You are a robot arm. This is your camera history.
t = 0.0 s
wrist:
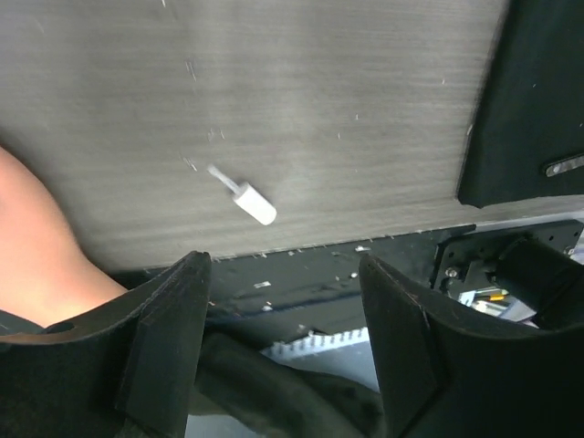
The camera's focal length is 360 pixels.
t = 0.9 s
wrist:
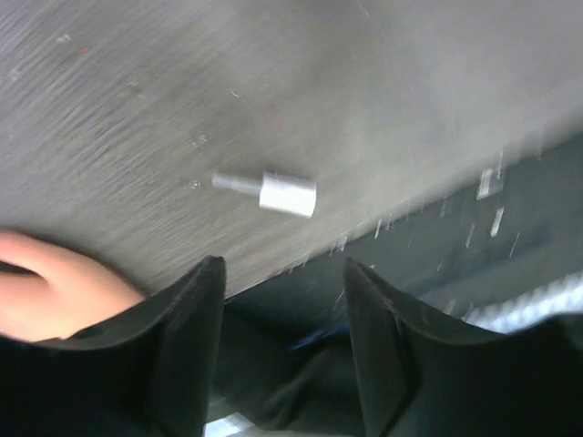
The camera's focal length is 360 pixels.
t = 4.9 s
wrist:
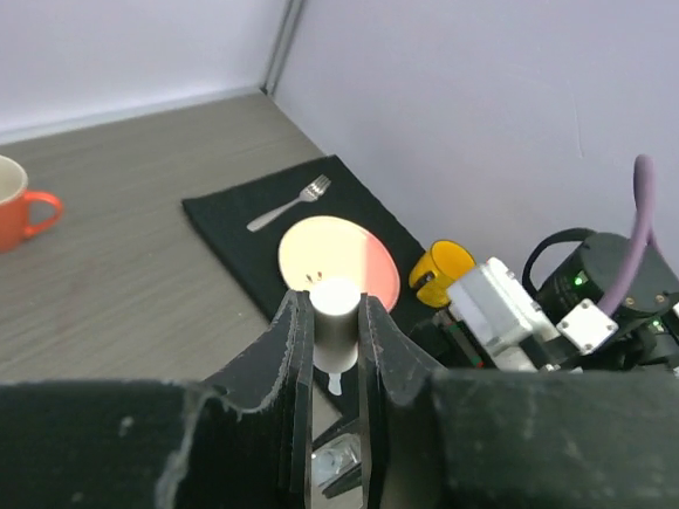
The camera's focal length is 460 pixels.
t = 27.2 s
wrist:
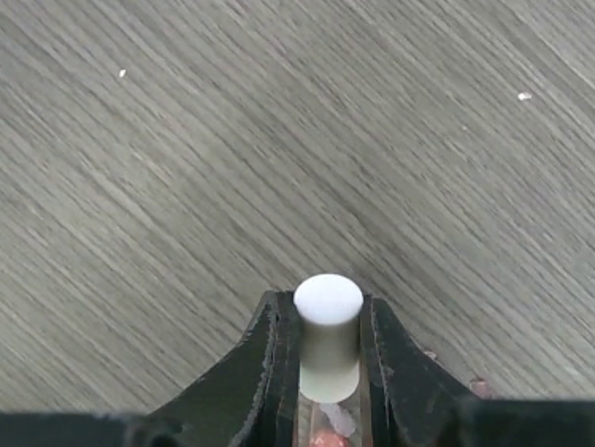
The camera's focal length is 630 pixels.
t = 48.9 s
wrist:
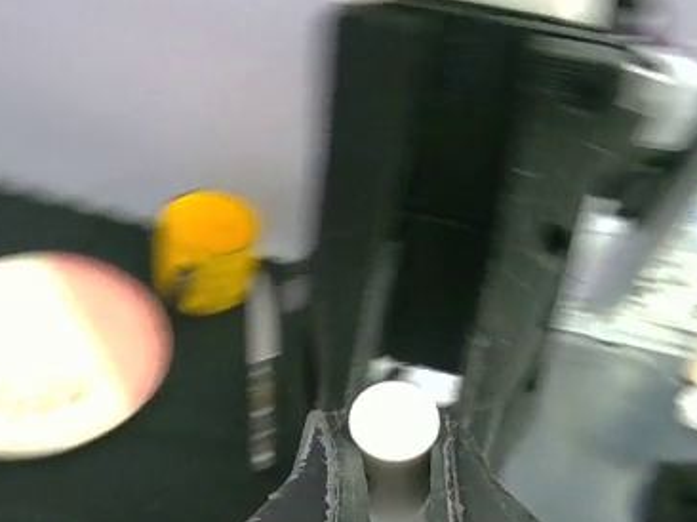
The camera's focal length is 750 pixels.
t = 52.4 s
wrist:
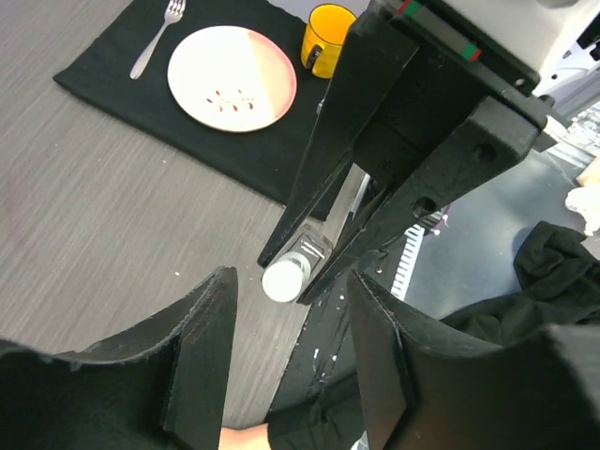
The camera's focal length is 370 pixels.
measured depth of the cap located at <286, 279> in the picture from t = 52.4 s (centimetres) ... 14.0
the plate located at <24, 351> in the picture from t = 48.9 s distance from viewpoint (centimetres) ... 64.8
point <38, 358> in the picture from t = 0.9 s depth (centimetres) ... 4.3
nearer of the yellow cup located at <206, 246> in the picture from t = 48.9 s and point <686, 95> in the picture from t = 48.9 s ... point <686, 95> in the picture from t = 48.9 s
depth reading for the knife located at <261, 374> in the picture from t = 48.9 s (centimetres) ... 68.6
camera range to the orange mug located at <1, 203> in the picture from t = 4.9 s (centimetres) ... 50.2
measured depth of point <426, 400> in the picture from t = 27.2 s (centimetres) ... 8.3
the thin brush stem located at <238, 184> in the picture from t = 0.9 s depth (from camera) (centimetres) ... 20.8
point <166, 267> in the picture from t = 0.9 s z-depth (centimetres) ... 23.9
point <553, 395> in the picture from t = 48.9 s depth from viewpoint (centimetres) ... 75.4
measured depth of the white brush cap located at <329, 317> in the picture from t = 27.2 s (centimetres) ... 13.2
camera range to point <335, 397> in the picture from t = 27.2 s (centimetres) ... 14.9
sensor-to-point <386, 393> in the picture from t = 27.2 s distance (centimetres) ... 8.7
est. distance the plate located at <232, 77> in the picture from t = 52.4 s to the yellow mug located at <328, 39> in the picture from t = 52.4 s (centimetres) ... 16.9
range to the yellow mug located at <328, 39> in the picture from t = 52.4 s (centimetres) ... 58.7
